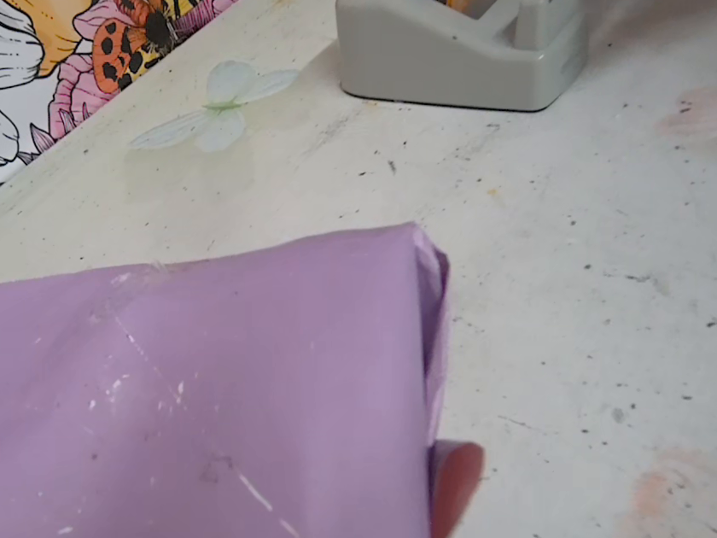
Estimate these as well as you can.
* **depth to the spot at (394, 535):** 8.7 centimeters
* **measured distance the spot at (610, 195) to the spot at (345, 405):** 18.8 centimeters
* **depth gap the spot at (585, 98) vs the spot at (239, 271):** 17.1 centimeters
* **the spot at (345, 405) or the spot at (610, 195) farther away:** The spot at (610, 195)
* **the spot at (153, 13) distance from viewpoint:** 49.3 centimeters
* **estimated 3D distance, the spot at (153, 13) to the spot at (239, 271):** 44.0 centimeters
* **the spot at (451, 197) distance from viewpoint:** 27.4 centimeters
* **line length the spot at (451, 197) to the spot at (585, 98):** 8.2 centimeters
